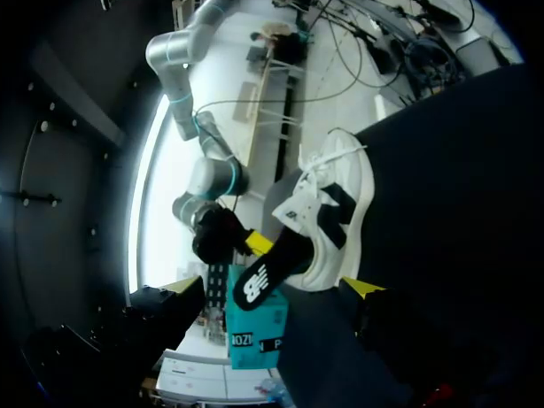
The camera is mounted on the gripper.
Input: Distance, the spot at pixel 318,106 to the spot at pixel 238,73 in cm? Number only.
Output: 228
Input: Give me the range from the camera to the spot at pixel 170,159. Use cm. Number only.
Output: 295
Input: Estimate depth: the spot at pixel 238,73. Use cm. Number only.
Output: 334
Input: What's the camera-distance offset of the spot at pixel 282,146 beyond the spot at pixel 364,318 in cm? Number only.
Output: 340
